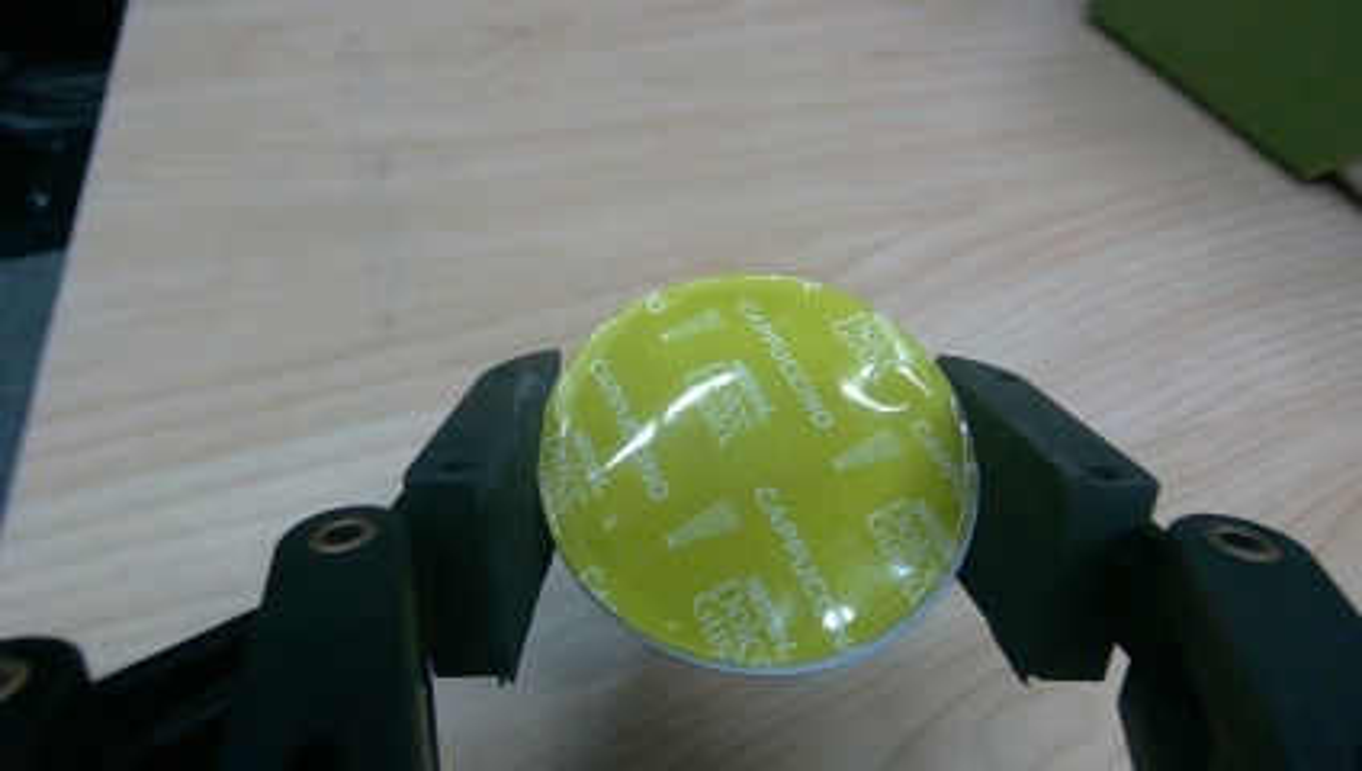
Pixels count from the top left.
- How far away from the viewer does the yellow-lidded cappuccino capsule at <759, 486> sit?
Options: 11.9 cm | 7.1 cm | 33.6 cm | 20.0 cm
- 7.1 cm
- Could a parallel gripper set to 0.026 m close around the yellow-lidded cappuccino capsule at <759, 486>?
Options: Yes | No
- No
